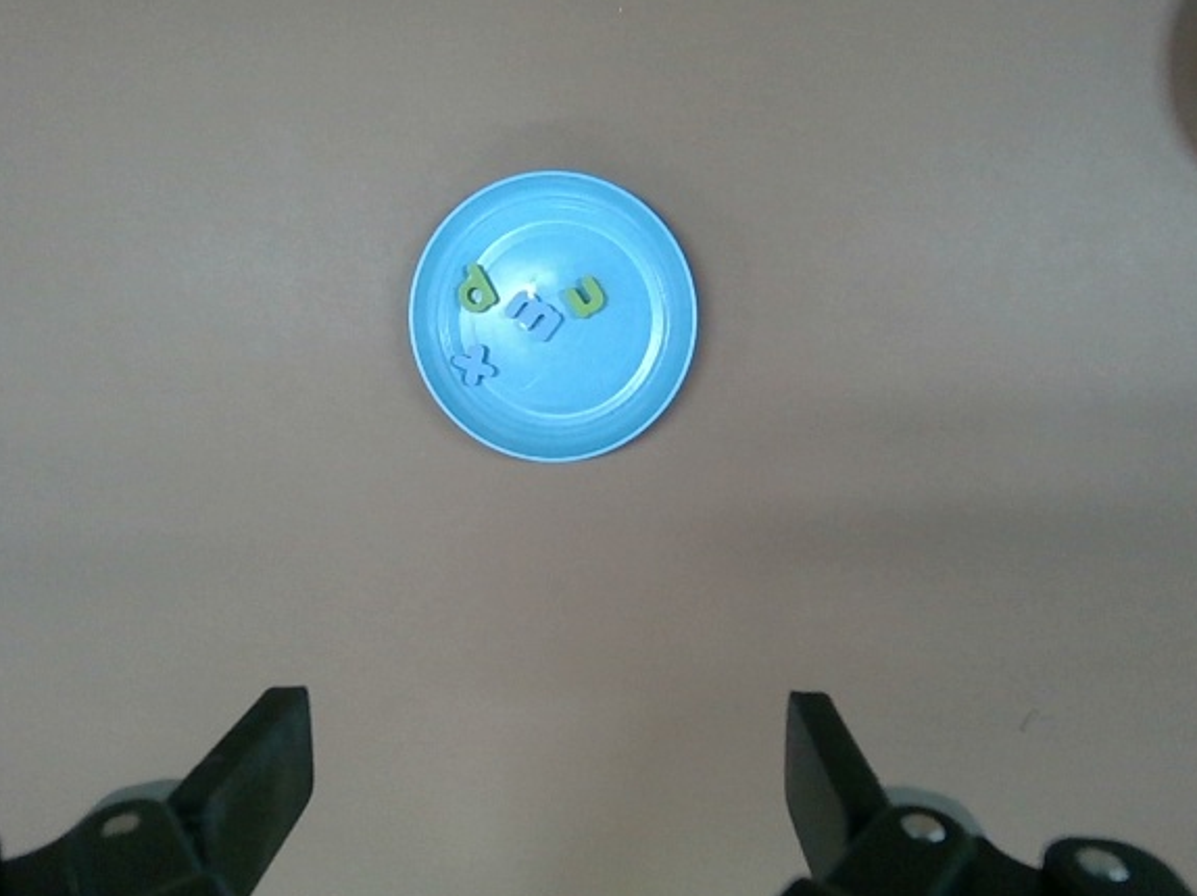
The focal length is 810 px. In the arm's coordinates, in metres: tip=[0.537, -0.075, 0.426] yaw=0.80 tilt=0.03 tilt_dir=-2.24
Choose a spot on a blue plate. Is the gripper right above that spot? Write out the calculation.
Blue plate: pixel (553, 288)
Where the gripper would land: (606, 462)
Offset right in the image ≈ -0.034 m
Offset up in the image ≈ 0.127 m
Image right, in the arm's axes = (cos(yaw), sin(yaw)) = (cos(0.80), sin(0.80)) = (0.697, 0.717)
Image up, in the arm's axes = (-sin(yaw), cos(yaw)) = (-0.717, 0.697)
Move = offset right · image right + offset up · image up = -0.034 · (0.697, 0.717) + 0.127 · (-0.717, 0.697) = (-0.115, 0.064) m
Target = tip + move = (0.537, -0.075) + (-0.115, 0.064) = (0.422, -0.011) m
Distance to move = √((-0.115)² + 0.064²) = 0.132 m
Lined up (within 0.02 m)? 0.132 ≥ 0.02, so no
